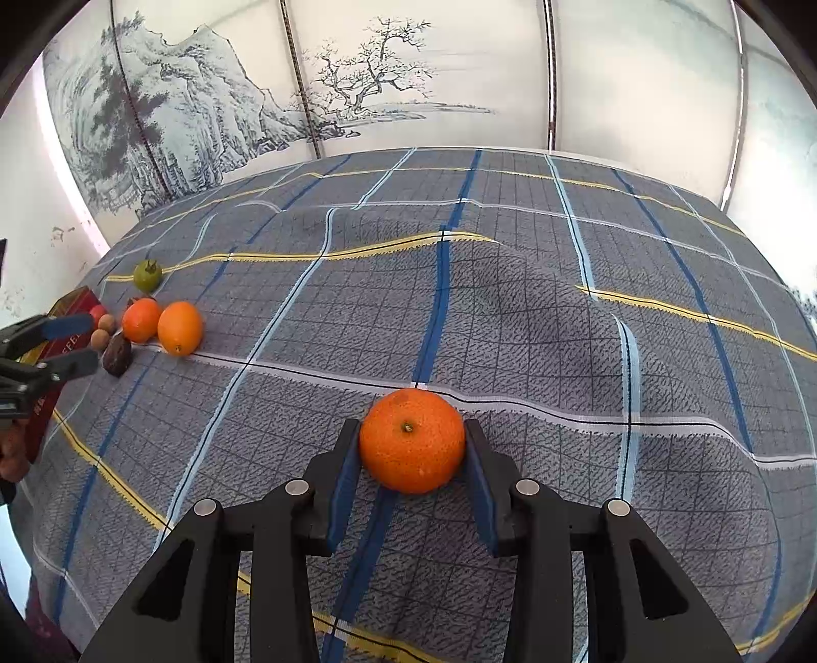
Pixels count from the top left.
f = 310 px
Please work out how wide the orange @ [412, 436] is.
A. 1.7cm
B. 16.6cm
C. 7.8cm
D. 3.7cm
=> D. 3.7cm
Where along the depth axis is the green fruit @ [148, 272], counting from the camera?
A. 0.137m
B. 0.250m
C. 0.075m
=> B. 0.250m
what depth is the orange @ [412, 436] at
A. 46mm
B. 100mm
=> B. 100mm
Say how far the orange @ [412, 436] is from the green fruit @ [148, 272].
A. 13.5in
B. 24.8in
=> A. 13.5in
